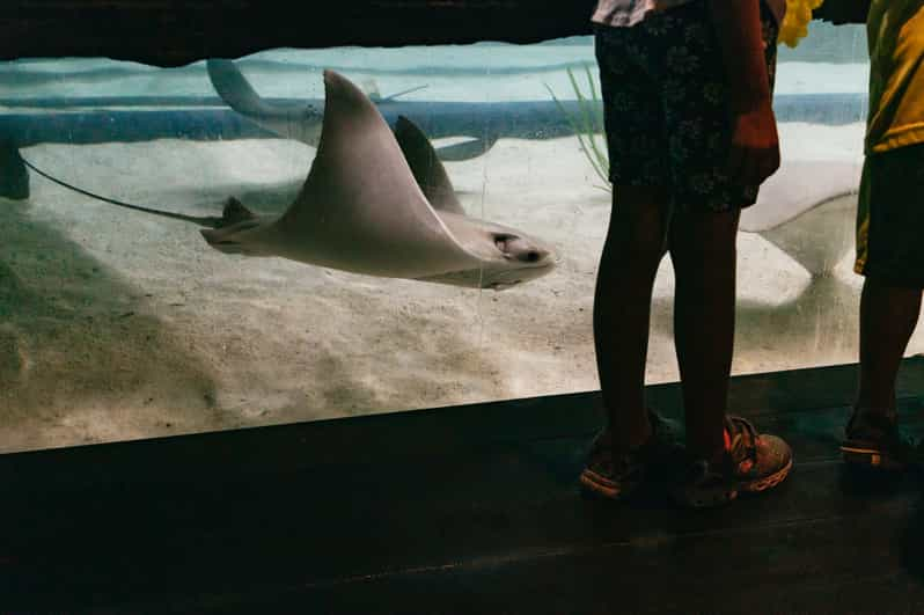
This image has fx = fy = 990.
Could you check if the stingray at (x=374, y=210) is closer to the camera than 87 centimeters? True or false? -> false
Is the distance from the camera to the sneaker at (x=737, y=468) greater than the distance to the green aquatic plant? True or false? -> false
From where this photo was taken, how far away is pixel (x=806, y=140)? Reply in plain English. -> It's about 237 centimeters away.
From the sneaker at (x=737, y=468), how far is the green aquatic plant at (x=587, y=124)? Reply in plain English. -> Straight line: 114 centimeters.
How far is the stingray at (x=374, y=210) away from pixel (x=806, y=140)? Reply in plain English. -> Roughly 127 centimeters in a straight line.
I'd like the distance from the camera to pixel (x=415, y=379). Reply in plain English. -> Estimated at 183 centimeters.
